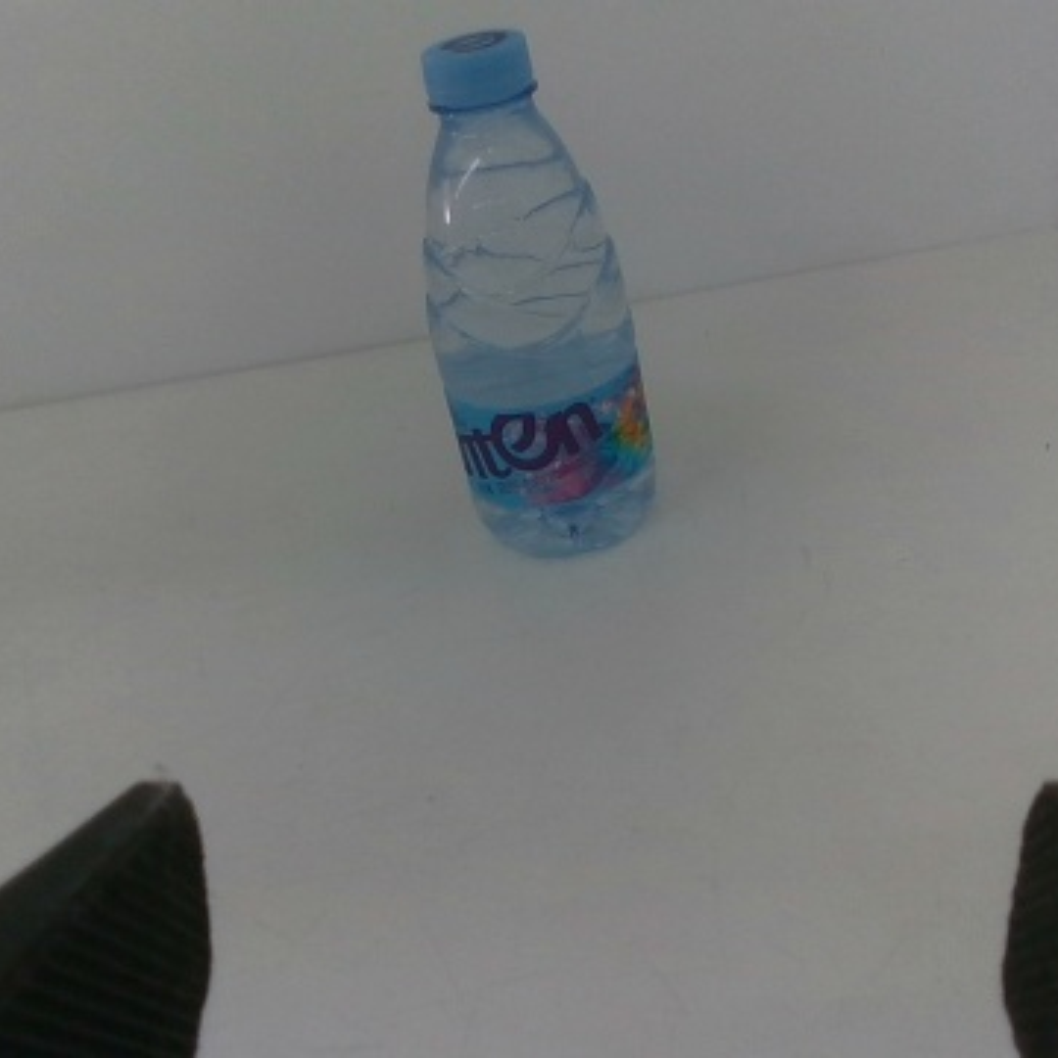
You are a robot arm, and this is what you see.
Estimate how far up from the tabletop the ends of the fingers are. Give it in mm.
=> 160 millimeters.
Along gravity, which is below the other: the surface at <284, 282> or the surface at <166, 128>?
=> The surface at <284, 282>.
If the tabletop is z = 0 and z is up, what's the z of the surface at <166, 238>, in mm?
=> 68 millimeters.
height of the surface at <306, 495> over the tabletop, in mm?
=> 0 millimeters.
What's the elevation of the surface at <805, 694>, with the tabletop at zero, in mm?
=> 0 millimeters.
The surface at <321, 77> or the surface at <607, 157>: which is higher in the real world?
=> The surface at <321, 77>.
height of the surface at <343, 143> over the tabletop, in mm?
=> 98 millimeters.
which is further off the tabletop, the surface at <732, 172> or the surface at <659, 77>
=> The surface at <659, 77>.
